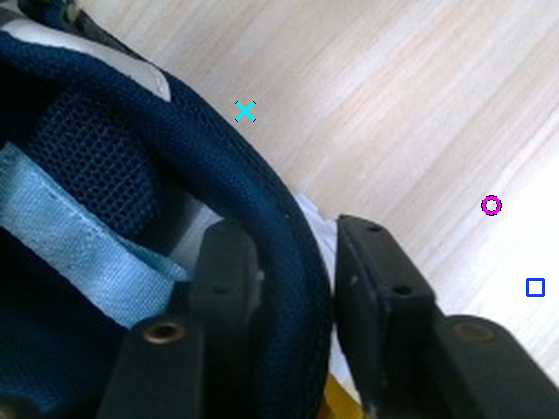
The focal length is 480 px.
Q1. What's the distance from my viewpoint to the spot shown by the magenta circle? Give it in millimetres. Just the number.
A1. 186

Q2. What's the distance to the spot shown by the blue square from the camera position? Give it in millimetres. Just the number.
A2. 189

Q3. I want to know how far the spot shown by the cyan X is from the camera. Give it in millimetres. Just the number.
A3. 172

